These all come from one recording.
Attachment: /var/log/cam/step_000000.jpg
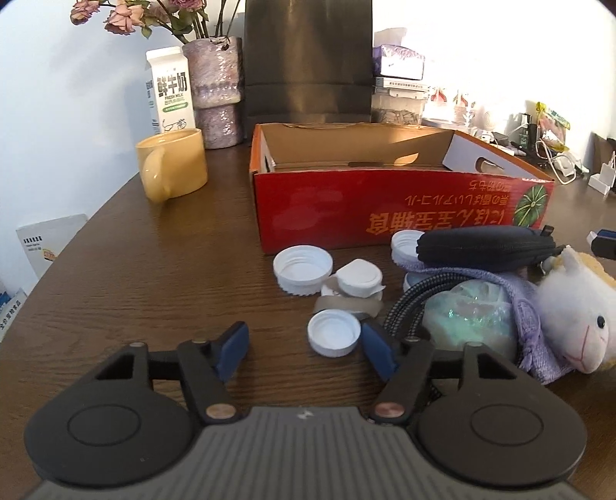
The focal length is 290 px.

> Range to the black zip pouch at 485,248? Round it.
Approx. 14cm.
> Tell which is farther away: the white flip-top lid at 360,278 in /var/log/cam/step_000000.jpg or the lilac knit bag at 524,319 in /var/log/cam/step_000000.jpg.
The white flip-top lid.
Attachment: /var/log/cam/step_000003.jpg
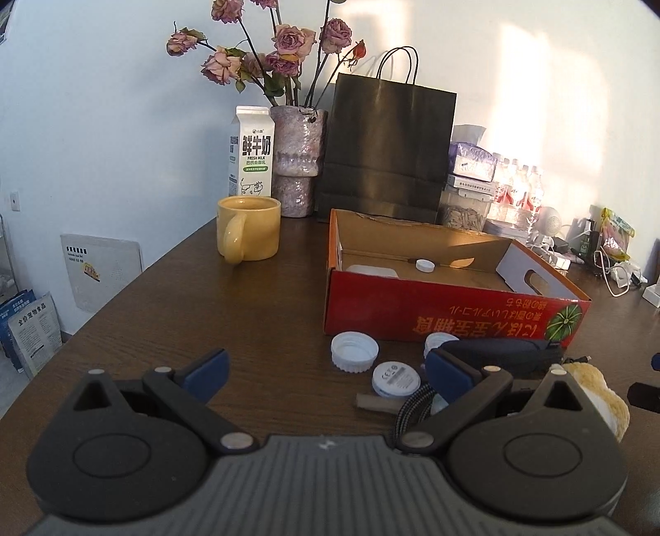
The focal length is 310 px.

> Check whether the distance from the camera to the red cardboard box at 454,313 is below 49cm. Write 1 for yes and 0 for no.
1
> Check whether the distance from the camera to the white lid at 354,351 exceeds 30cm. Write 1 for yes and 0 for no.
0
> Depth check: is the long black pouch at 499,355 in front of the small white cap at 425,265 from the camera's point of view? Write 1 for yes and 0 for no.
1
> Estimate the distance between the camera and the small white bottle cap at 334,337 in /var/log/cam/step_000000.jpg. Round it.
Approx. 15cm.
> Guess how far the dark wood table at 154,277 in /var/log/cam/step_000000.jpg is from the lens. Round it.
Approx. 22cm.
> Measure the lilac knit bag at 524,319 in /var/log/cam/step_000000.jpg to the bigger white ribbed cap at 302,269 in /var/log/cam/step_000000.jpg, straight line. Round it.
Approx. 14cm.
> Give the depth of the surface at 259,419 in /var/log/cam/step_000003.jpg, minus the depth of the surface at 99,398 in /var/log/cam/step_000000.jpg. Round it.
15cm.
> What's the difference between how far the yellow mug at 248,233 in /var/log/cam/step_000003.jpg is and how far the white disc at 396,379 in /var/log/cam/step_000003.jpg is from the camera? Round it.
Approx. 17cm.
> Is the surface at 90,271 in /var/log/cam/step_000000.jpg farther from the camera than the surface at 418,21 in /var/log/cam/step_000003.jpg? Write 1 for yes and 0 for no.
0
